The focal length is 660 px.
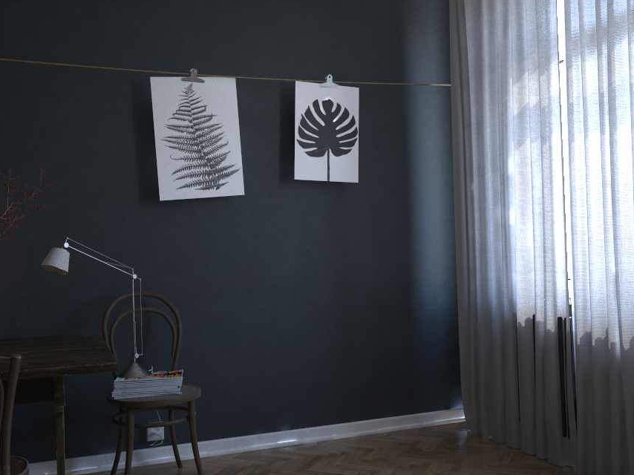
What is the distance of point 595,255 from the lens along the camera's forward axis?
2978mm

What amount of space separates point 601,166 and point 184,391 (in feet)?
7.16

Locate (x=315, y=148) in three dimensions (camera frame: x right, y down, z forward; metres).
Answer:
(-0.01, -0.51, 3.82)

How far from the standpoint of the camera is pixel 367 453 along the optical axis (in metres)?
3.55

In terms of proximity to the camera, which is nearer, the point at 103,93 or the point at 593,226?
the point at 593,226

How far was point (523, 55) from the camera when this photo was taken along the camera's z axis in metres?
3.52

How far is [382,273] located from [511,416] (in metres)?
1.11

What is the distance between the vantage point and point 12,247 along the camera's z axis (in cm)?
331

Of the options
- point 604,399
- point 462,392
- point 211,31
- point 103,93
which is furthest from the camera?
point 462,392

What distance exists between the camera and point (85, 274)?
3434 millimetres

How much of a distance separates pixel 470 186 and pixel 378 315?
3.15 feet

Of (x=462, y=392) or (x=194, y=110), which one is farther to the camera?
(x=462, y=392)

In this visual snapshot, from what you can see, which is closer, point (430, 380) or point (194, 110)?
point (194, 110)

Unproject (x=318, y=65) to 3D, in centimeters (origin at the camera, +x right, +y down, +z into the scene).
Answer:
(1, -103, 397)

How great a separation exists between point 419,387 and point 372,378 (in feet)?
1.10

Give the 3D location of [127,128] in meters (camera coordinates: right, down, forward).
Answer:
(-1.02, -0.59, 3.54)

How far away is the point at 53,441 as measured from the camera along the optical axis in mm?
3340

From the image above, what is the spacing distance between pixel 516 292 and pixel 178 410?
1940 mm

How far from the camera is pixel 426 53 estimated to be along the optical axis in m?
4.25

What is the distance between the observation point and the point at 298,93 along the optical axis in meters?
3.80

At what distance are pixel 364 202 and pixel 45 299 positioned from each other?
6.20ft

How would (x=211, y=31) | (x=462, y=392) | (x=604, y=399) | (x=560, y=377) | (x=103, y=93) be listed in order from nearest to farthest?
1. (x=604, y=399)
2. (x=560, y=377)
3. (x=103, y=93)
4. (x=211, y=31)
5. (x=462, y=392)

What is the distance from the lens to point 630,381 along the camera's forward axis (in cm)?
280
